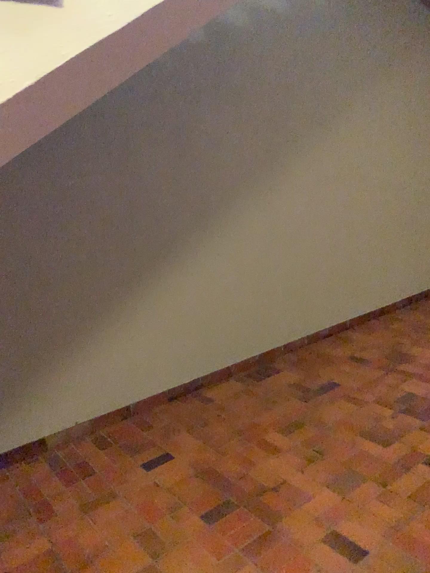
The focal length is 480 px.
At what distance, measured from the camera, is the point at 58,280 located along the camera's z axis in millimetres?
3039

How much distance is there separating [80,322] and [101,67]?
2033mm

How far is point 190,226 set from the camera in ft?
11.8

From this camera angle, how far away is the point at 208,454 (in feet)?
9.30

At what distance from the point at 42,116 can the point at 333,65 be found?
3.57m

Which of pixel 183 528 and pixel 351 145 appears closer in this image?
pixel 183 528

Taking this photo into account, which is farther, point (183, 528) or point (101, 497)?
point (101, 497)

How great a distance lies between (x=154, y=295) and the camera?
349 cm

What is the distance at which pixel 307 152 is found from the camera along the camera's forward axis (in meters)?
4.23

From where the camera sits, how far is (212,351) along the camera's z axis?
12.7 ft

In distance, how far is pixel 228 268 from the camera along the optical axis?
387 centimetres

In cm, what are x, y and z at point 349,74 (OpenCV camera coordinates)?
(125, -191, 444)

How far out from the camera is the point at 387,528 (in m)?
2.13

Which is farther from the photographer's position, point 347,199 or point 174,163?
point 347,199

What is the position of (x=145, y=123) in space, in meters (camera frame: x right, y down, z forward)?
(-0.47, -1.08, 3.28)

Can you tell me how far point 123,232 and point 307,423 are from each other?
5.73ft

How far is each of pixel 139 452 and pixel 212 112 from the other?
245 cm

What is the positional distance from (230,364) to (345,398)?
104 cm

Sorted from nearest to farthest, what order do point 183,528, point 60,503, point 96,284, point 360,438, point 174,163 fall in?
point 183,528
point 60,503
point 360,438
point 96,284
point 174,163

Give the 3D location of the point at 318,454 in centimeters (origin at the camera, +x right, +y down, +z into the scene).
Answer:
(59, 99, 273)

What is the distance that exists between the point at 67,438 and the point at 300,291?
7.68ft

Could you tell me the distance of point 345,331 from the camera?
4660 millimetres

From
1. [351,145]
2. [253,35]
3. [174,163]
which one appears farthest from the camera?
[351,145]
